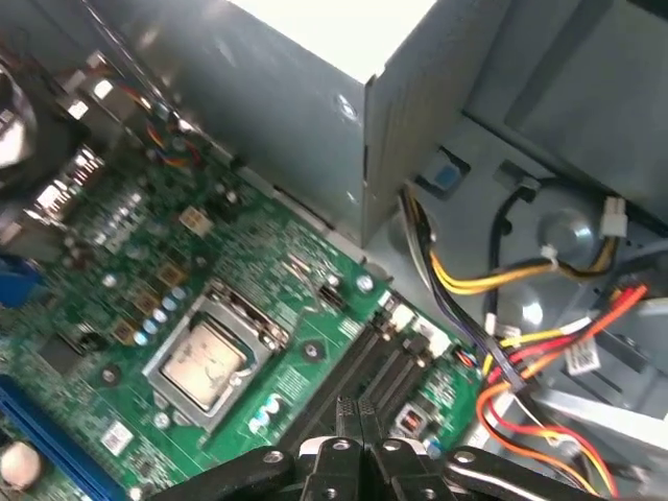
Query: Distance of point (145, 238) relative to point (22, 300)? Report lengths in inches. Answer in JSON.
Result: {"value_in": 2.9}
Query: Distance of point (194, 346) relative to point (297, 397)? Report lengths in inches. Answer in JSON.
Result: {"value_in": 2.2}
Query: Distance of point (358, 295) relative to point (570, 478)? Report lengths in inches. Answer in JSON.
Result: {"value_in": 4.8}
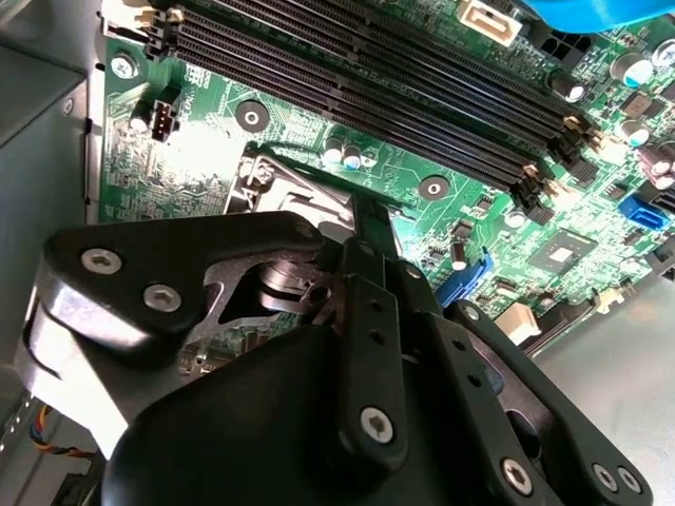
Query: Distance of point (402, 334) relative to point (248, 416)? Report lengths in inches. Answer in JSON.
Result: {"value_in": 2.1}
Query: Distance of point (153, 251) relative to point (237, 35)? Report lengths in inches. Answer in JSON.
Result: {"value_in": 3.1}
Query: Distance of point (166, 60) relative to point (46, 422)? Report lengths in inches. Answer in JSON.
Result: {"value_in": 6.9}
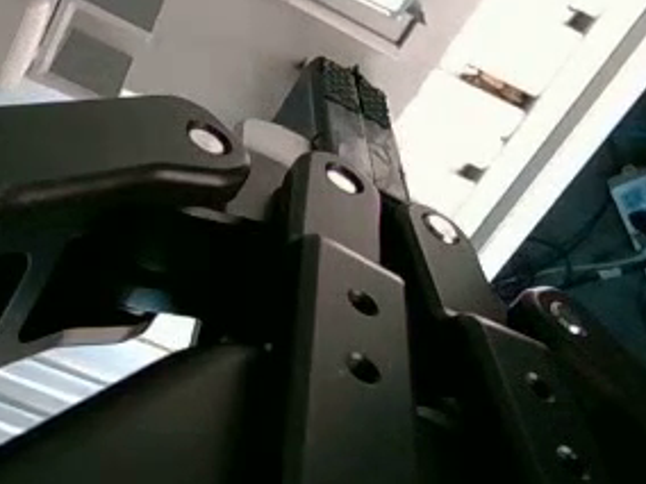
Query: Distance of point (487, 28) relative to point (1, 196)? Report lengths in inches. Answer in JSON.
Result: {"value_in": 11.9}
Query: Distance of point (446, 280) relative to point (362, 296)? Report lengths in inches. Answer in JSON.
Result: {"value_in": 0.9}
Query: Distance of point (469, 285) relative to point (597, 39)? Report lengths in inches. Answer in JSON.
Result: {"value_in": 10.7}
